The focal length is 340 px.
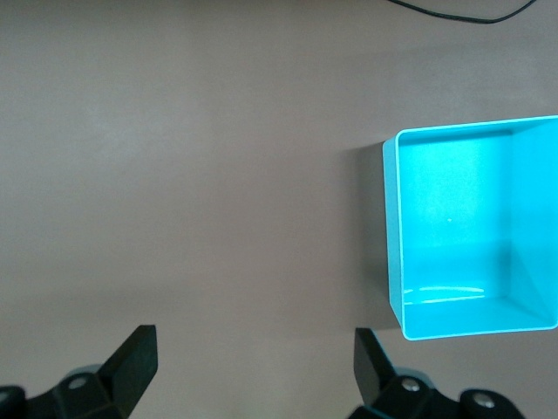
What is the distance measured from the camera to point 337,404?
2.144 ft

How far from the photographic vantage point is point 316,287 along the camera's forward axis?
614 millimetres

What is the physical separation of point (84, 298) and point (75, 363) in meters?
0.138

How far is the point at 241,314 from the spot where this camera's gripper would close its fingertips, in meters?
0.483

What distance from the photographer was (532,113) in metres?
0.561

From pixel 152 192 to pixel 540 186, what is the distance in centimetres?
63.8

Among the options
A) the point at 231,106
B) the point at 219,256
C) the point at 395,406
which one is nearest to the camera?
the point at 395,406

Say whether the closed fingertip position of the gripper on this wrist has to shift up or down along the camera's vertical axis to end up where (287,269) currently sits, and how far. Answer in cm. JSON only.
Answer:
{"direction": "down", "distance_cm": 4.5}

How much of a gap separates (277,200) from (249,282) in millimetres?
159

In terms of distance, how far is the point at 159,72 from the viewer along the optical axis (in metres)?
0.555

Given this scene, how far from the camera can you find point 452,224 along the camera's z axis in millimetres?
593

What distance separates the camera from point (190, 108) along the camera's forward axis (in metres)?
0.564

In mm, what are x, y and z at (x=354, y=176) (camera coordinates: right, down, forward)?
(126, -59, 581)

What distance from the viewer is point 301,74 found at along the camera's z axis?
0.554 meters

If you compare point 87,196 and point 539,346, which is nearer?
point 87,196

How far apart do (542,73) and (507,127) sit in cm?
13.2

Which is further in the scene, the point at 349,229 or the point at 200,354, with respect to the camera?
the point at 200,354

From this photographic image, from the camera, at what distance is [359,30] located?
1.779 ft

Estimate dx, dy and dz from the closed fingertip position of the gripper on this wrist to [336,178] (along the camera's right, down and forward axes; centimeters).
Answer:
(10.5, -11.5, 41.8)

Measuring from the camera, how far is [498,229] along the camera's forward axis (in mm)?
594

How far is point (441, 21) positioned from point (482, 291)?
472 millimetres

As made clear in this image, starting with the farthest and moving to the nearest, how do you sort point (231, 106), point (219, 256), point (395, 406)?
point (219, 256), point (231, 106), point (395, 406)

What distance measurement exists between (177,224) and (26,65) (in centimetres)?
36.0

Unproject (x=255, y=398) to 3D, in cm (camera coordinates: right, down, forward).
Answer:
(-4.9, 36.5, 65.3)

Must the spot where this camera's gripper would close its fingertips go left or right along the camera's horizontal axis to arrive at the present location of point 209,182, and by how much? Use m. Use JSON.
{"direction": "left", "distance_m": 0.113}

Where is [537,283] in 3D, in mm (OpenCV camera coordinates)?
(428, 121, 558)

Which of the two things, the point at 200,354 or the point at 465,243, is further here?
the point at 200,354
